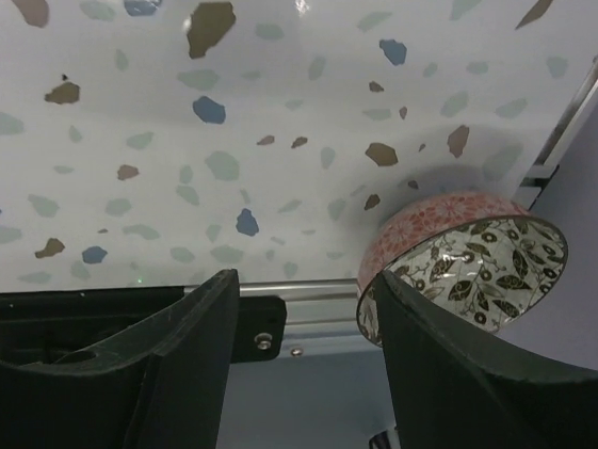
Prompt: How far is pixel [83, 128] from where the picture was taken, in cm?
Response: 18.8 cm.

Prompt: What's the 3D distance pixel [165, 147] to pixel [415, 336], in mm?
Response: Around 154 mm, point to point.

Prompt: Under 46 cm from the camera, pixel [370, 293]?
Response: Yes

